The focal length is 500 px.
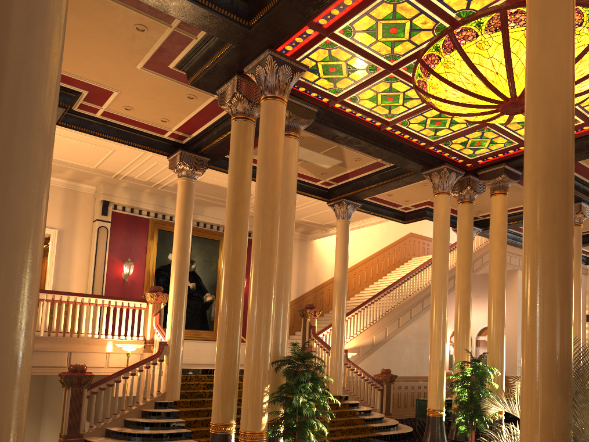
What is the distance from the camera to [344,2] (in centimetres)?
665

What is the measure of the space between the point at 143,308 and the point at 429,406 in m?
6.43

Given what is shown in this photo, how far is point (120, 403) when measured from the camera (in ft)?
39.2

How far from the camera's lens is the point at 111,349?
1044cm

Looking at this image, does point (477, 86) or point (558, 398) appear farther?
point (477, 86)

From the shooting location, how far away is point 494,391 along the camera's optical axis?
932 centimetres

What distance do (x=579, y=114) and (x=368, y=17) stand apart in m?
4.39

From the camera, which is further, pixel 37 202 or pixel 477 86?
pixel 477 86

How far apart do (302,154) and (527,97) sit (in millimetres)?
7598

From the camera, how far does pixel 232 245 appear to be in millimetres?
7424

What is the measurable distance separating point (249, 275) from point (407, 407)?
267 inches

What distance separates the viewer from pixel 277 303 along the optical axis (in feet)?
25.2

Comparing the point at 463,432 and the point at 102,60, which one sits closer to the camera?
the point at 102,60

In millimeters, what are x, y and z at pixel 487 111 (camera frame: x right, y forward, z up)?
(2874, 7766, 1622)

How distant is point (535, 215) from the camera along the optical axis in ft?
11.7

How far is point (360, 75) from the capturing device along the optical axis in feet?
26.7

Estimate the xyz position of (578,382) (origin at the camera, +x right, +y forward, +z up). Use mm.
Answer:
(2202, 3583, -1219)

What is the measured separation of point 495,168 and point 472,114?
2824mm

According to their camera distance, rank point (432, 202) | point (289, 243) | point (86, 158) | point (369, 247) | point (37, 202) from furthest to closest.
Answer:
1. point (369, 247)
2. point (432, 202)
3. point (86, 158)
4. point (289, 243)
5. point (37, 202)

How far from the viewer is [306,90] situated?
28.5 ft

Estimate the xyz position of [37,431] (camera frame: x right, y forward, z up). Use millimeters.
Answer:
(-8767, 17146, -7208)

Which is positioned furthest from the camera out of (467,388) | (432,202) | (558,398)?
(432,202)

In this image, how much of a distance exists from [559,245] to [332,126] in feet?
20.5
